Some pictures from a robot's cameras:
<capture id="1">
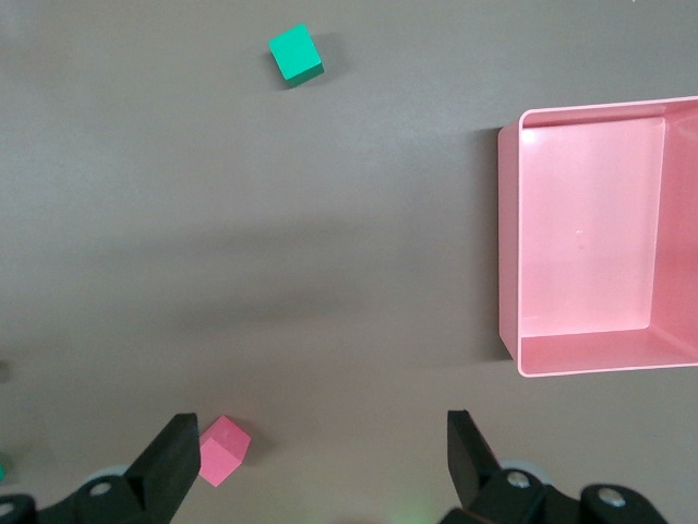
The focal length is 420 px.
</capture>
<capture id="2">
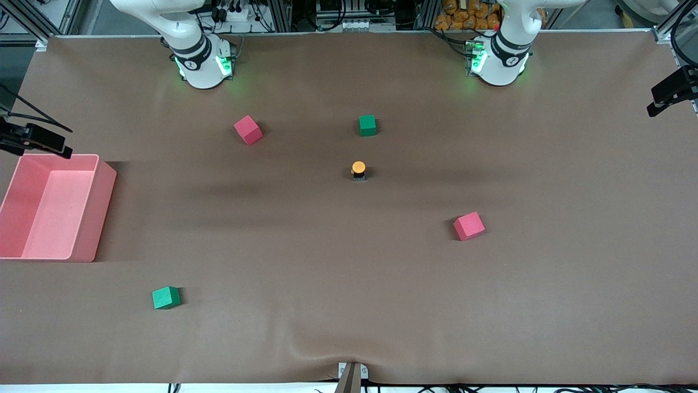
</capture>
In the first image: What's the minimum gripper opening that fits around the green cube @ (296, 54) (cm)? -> Best guess: 5.1 cm.
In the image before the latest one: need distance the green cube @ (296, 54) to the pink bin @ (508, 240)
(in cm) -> approx 35.2 cm
